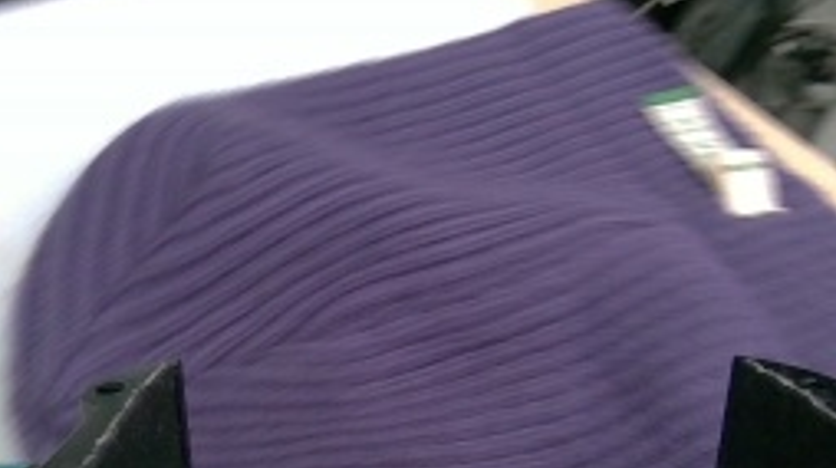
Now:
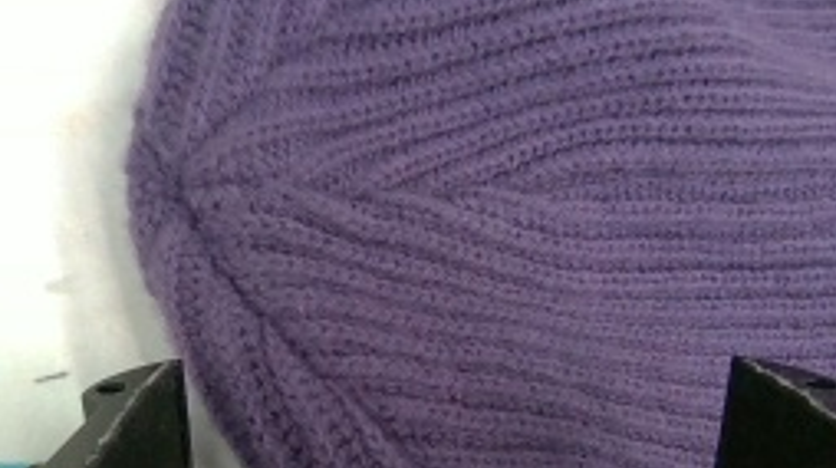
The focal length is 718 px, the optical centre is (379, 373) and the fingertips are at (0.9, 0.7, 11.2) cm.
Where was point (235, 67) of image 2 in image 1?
[70, 324]
